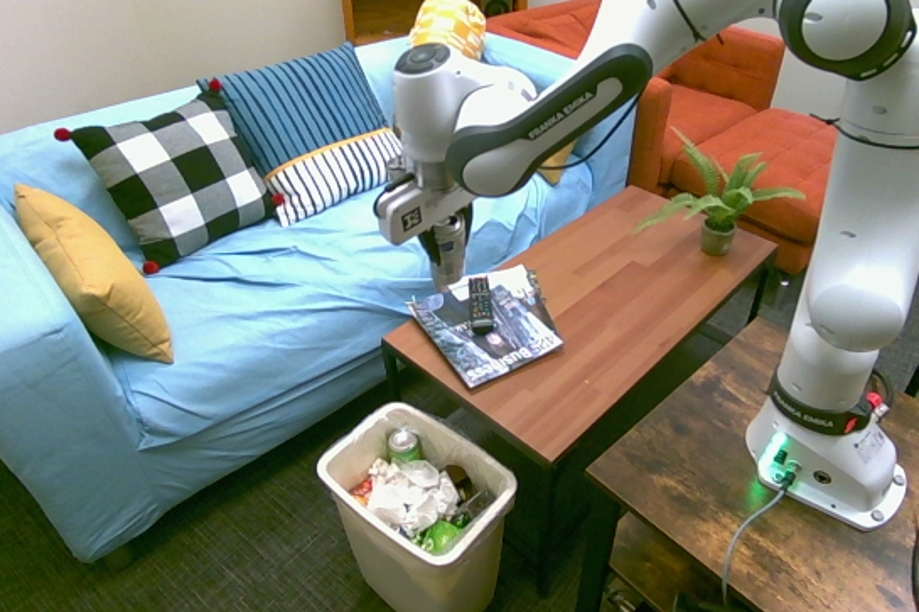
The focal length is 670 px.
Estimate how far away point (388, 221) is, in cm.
89.0
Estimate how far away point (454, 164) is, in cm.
76.1
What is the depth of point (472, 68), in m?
0.795
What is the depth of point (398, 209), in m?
0.885
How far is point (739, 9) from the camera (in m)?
0.669
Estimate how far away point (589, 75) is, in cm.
68.6
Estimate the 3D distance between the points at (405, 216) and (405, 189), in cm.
3.8
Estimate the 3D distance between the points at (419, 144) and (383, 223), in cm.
12.8
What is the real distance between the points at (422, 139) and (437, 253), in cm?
23.1
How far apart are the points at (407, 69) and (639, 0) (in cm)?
27.5
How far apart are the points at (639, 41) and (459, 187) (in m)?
0.359
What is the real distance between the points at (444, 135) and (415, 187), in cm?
9.9
